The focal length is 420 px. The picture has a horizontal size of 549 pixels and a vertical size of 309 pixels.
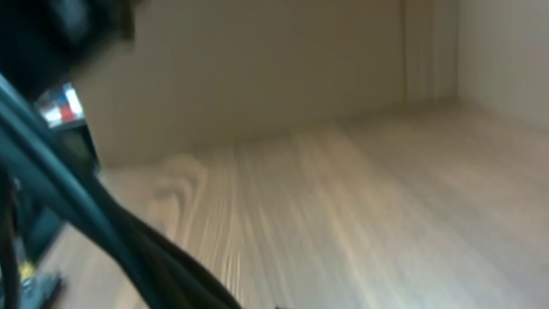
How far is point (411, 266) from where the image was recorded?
1.426ft

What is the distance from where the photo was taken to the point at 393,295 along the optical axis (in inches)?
15.79

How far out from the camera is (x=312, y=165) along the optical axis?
0.707 meters

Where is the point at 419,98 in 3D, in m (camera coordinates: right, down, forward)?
(0.309, -0.117, 0.894)

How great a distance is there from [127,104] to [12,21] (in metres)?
0.744

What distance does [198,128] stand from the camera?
870 millimetres

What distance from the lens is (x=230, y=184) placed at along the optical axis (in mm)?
700

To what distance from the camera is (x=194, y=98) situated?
848 millimetres

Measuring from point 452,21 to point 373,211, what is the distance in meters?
0.511

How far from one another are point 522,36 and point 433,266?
0.455 m

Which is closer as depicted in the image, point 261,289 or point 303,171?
point 261,289

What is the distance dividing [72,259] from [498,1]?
2.606 feet

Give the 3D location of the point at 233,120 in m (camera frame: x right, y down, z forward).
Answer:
(-0.087, -0.069, 0.870)

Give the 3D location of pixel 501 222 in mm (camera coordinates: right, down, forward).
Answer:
(259, 79, 471)

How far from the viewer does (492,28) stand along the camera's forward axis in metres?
0.744

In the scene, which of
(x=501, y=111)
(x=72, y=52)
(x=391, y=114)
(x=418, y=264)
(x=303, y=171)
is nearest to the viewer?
(x=72, y=52)

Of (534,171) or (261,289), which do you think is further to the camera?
(534,171)

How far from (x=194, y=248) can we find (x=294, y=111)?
421 millimetres

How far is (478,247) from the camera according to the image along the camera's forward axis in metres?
0.443

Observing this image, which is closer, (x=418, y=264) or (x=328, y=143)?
(x=418, y=264)

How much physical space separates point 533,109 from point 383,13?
0.333 metres

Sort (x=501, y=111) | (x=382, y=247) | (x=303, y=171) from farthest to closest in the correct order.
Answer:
(x=501, y=111) > (x=303, y=171) > (x=382, y=247)

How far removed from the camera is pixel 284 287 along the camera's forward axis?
1.444ft
